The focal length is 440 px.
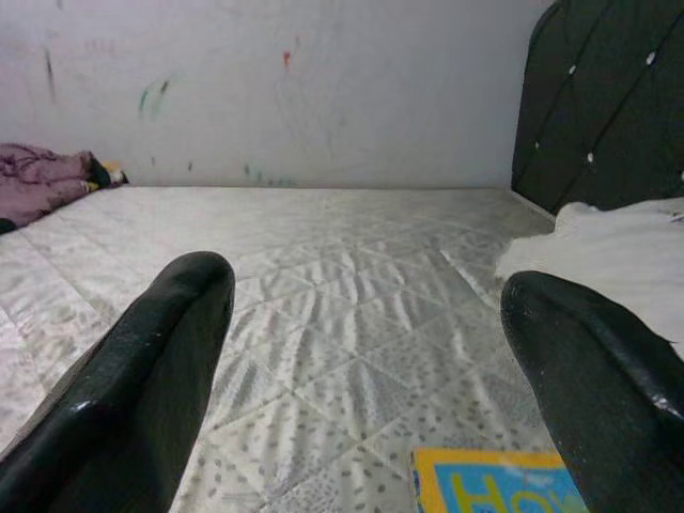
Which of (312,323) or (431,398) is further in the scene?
(312,323)

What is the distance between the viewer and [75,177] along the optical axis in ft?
4.044

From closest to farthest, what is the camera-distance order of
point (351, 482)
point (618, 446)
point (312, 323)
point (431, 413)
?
1. point (618, 446)
2. point (351, 482)
3. point (431, 413)
4. point (312, 323)

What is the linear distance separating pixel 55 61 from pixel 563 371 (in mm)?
1601

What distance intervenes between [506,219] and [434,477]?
78.9cm

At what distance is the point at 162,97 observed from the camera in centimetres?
129.0

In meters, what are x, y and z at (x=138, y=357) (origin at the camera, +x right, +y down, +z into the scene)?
(-0.029, 0.015, 0.061)

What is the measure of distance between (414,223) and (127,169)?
3.121 ft

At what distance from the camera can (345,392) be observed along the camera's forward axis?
0.460m

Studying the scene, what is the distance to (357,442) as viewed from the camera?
0.395 meters

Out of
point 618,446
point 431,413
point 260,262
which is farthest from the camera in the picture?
point 260,262

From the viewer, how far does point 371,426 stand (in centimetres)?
41.3

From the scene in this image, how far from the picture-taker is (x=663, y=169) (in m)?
0.695

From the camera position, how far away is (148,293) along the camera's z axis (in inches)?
3.03

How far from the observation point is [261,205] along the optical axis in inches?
45.14

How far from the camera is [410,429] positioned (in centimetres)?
41.3

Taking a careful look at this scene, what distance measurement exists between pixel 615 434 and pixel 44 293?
79.0 centimetres

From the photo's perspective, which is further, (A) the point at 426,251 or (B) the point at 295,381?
(A) the point at 426,251

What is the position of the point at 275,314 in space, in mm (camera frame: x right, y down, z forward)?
(-98, 84, 613)

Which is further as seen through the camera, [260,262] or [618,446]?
[260,262]

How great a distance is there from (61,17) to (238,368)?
1.290 meters

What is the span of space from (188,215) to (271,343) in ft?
2.060

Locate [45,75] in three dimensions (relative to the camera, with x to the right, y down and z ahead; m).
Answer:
(-0.893, -0.542, 1.277)
